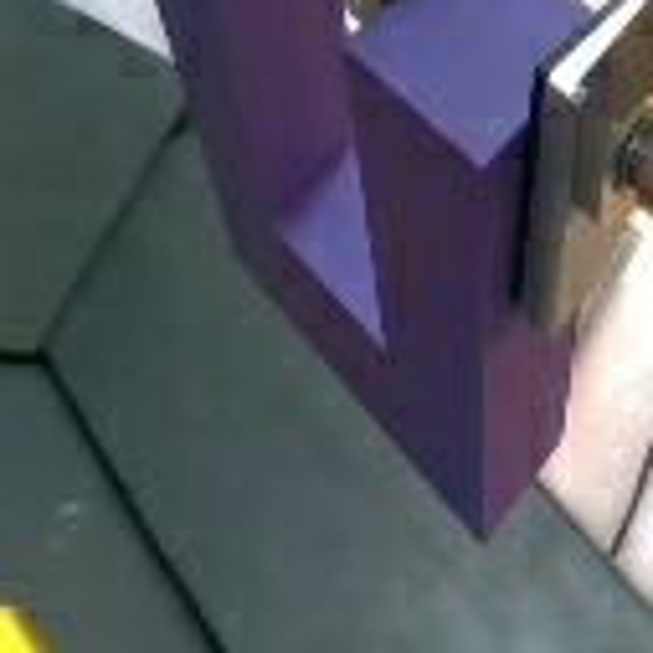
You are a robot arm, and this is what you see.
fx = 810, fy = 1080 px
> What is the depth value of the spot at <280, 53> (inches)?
About 6.9 inches.
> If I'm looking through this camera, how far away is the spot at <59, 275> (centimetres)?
It's roughly 61.7 centimetres from the lens.
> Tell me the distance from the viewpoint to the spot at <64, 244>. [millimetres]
Roughly 622 millimetres.
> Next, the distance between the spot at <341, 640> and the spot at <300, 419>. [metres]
Looks like 0.123 metres.
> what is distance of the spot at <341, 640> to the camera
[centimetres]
Maybe 47.1 centimetres.
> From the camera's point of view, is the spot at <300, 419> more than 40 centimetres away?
Yes.
